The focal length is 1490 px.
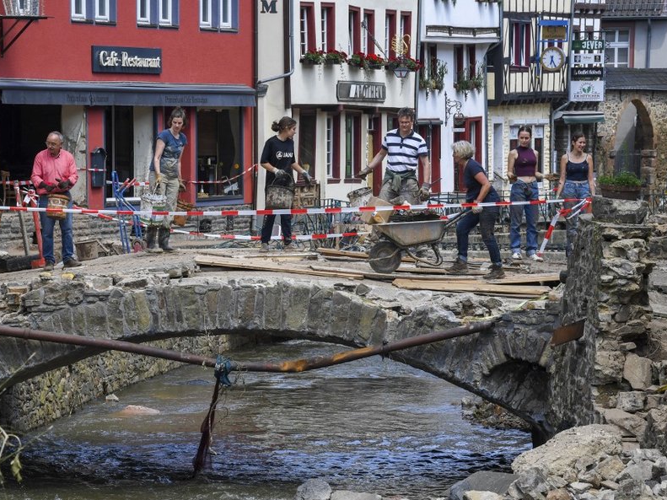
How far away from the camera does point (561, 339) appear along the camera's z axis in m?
13.1

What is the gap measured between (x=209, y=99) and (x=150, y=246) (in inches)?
570

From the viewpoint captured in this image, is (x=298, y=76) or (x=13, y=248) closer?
(x=13, y=248)

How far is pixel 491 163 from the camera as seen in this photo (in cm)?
4653

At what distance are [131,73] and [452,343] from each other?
17.2 m

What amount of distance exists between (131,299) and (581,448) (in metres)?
5.62

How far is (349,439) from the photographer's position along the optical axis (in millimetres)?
18516

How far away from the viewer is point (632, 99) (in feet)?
168

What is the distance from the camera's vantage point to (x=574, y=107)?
163 feet

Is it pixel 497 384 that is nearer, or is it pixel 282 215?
pixel 497 384

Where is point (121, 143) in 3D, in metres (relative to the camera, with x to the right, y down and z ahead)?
(-4.32, -2.16, 30.37)

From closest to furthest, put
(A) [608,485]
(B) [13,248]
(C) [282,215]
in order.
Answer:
(A) [608,485], (C) [282,215], (B) [13,248]

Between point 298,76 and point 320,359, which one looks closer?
point 320,359

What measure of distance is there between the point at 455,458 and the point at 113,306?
4.73 metres

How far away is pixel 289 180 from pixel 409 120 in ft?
7.03

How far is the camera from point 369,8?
38000 millimetres

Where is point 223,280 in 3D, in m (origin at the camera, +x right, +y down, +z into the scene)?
(-1.10, 0.30, 14.81)

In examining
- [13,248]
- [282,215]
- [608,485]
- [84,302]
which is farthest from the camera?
[13,248]

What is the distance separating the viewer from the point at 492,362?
14.0 m

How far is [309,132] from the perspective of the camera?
36.2m

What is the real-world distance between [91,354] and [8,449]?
1.82 metres

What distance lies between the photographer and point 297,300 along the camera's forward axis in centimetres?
1458

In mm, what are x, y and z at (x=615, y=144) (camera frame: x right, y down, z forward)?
(9870, -3683, 52190)
